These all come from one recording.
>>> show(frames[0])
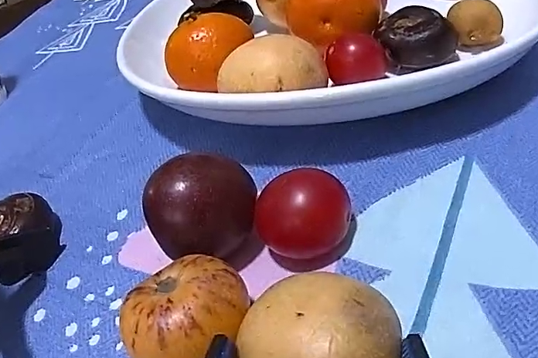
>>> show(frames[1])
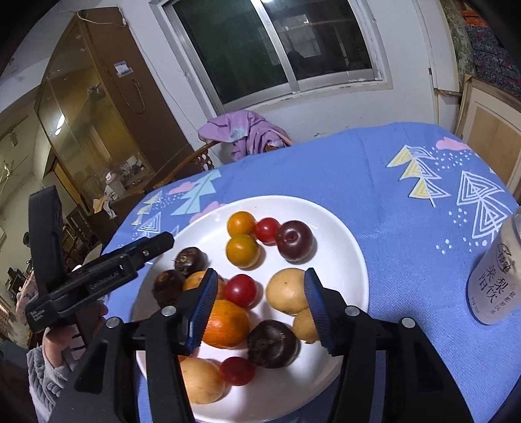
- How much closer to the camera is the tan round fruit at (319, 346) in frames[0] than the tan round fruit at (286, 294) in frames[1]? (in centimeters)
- 4.1 centimetres
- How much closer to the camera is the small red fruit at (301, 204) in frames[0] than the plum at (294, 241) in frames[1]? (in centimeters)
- 3.5 centimetres
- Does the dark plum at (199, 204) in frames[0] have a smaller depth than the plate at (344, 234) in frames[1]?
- Yes
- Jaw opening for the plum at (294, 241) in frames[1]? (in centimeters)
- Roughly 3.6 centimetres
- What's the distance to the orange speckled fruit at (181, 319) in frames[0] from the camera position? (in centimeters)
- Roughly 12.4 centimetres
